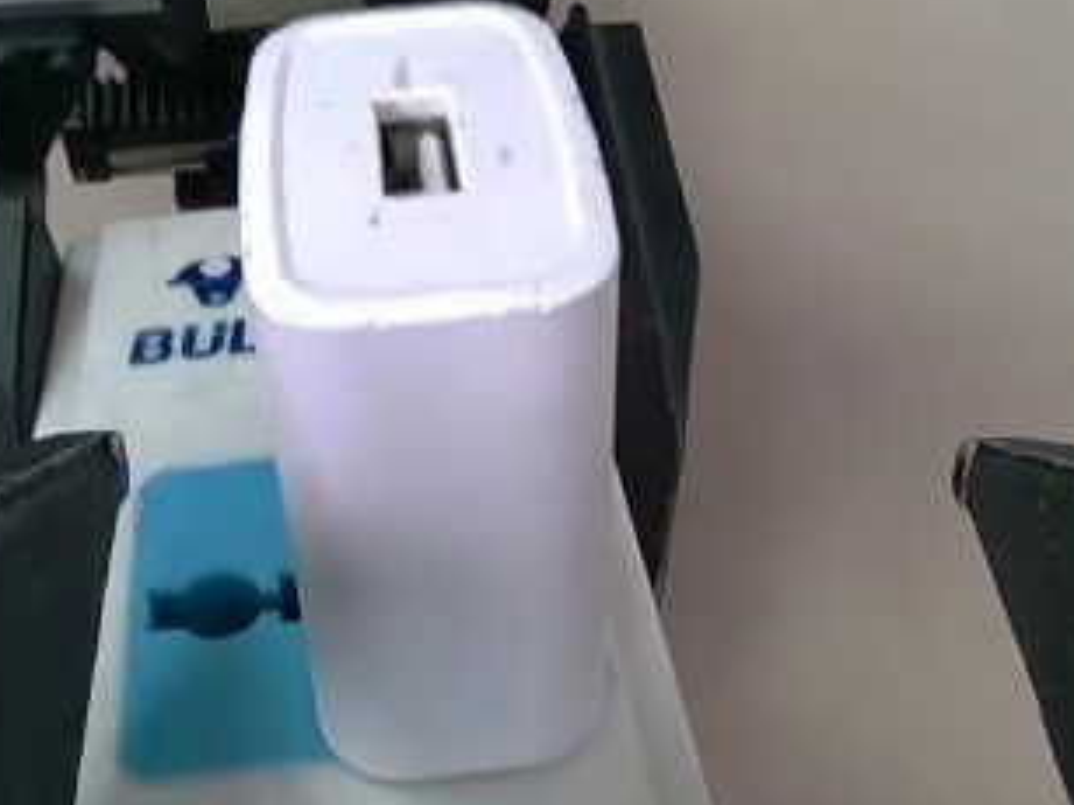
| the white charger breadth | 2.2cm |
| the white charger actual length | 6.0cm |
